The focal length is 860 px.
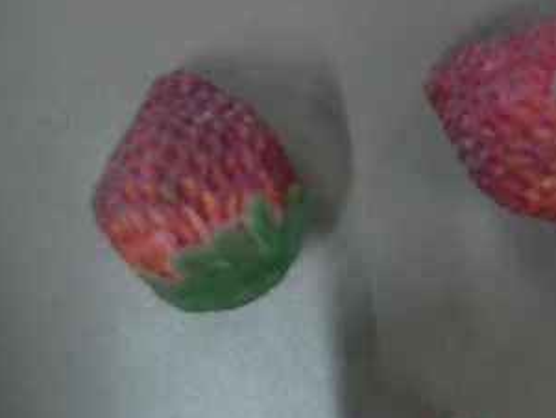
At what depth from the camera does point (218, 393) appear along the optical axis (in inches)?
6.33

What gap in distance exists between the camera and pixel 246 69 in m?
0.152

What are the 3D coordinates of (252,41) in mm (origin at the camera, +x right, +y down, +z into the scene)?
(-4, -29, 151)

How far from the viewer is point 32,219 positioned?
0.164 meters

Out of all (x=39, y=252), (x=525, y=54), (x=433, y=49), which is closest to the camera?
(x=525, y=54)

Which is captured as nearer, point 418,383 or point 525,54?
point 525,54

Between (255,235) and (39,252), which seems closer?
(255,235)

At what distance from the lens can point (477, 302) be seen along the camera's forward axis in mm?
148

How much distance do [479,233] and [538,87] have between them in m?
0.039

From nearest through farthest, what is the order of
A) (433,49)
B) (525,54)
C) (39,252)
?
(525,54) → (433,49) → (39,252)

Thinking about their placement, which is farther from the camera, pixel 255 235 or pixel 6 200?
pixel 6 200

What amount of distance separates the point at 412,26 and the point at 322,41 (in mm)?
16

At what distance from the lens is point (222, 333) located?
15.9 centimetres

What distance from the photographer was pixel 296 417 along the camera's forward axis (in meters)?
0.158

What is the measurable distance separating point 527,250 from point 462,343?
20 mm

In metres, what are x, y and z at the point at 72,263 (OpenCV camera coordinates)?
(-0.037, 0.010, 0.164)

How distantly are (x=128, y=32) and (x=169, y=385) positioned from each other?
0.064 metres

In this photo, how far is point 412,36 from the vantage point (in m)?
0.145

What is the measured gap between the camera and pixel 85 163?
0.161 meters

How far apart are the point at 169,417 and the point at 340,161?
58 millimetres

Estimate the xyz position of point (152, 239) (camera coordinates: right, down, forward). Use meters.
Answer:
(-0.018, 0.005, 0.131)

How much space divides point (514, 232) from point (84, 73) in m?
0.081

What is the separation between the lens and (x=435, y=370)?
151mm
